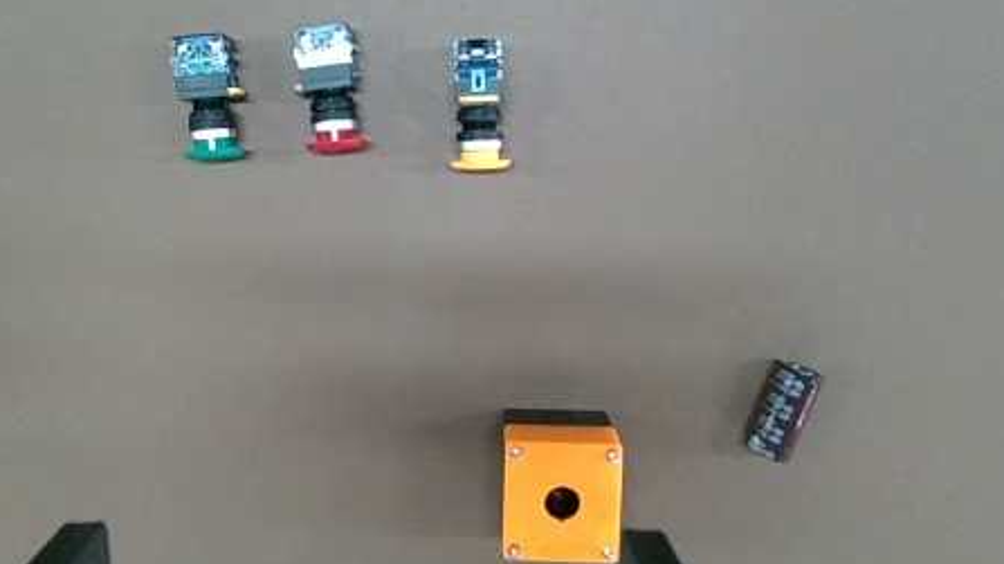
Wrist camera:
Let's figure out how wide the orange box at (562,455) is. Roughly 7.2 centimeters
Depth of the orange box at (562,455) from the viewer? Roughly 53.4 centimeters
